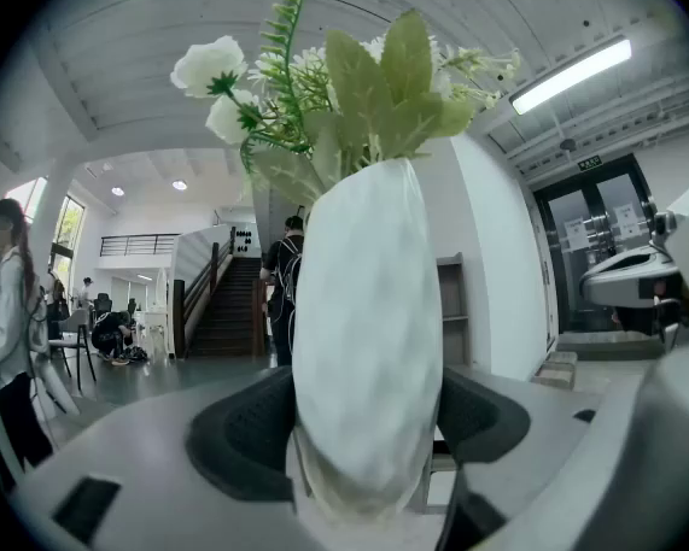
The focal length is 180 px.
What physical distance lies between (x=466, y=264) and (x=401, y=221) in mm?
341

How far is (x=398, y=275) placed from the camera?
0.068 metres

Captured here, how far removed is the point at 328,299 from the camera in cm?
6.4

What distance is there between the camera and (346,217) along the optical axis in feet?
0.235

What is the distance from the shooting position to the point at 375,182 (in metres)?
0.072

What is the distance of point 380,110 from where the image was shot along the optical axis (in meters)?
0.063

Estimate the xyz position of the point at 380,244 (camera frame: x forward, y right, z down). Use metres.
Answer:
(0.070, 0.014, -0.012)

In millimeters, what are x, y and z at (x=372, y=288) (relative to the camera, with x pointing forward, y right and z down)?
(66, 10, 5)

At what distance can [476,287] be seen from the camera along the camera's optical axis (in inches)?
12.56

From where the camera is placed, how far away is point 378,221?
0.235 ft

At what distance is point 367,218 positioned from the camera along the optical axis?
72 mm

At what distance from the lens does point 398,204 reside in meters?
0.073

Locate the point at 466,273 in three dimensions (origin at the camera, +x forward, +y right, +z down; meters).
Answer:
(0.325, 0.248, -0.006)
